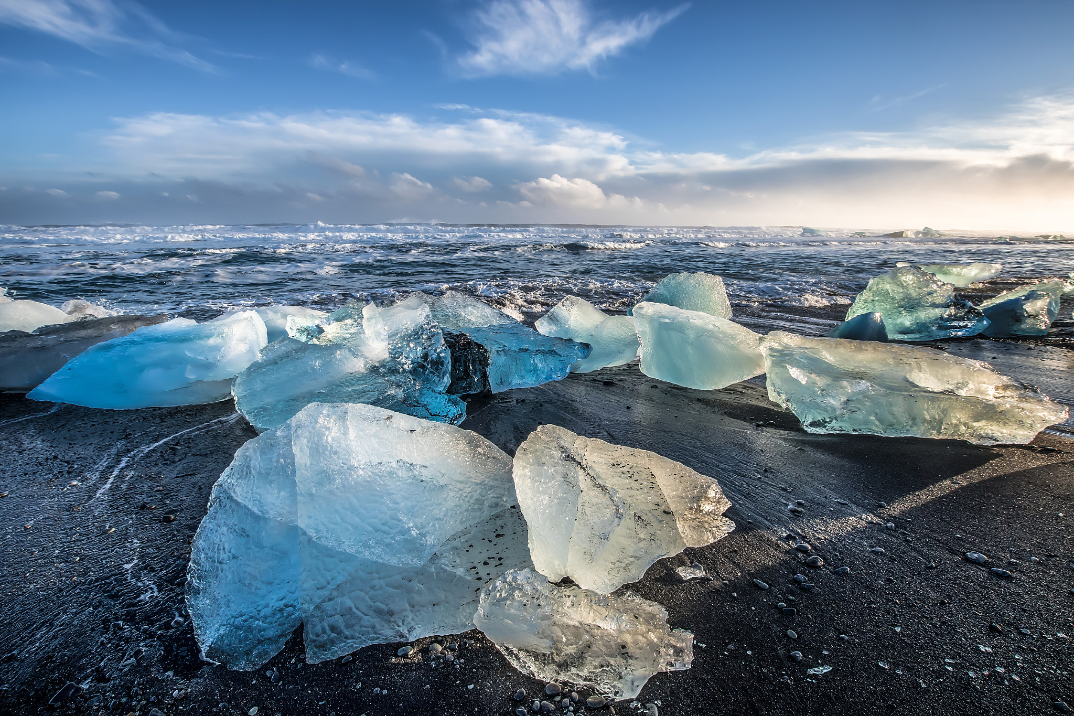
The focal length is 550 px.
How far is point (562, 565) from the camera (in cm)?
131.0
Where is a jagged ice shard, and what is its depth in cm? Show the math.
Pixel: (350, 536)
Endpoints: (186, 587), (511, 484)
Span in pixels = √((511 - 186)² + (587 - 484)²) = 341 px
Physical span ≈ 85.0 cm
Distance from the camera = focal length × physical span / span in pixels = 550 × 85.0 / 341 = 137.1 cm
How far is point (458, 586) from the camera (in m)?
1.320
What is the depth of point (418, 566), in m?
1.353
